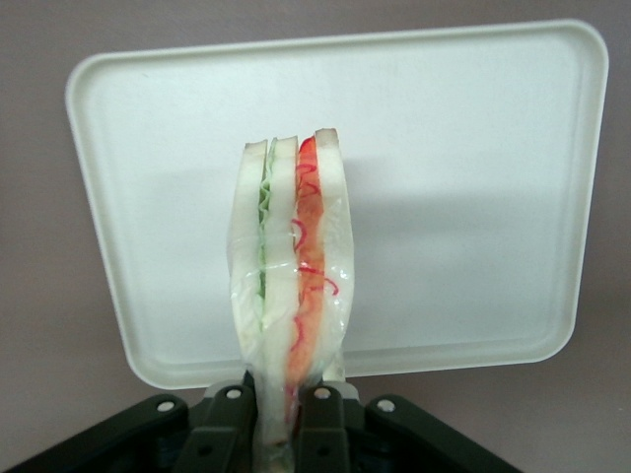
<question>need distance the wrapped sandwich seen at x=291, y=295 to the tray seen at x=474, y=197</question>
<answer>roughly 8.5 in</answer>
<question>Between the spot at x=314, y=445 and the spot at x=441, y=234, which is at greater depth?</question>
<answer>the spot at x=441, y=234</answer>
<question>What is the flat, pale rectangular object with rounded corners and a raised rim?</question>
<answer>A tray</answer>
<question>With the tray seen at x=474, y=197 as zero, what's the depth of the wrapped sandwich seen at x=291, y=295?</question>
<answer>roughly -6.3 in</answer>
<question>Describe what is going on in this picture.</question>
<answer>A black gripper at the bottom of the view is holding a sandwich wrapped in clear film. Behind it, an empty off-white tray lies at a slight tilt on a plain grey-brown surface.</answer>
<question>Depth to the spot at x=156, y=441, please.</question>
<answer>roughly 4.0 in</answer>
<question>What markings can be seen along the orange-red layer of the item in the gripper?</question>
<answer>There are thin, curvy red squiggles along it.</answer>
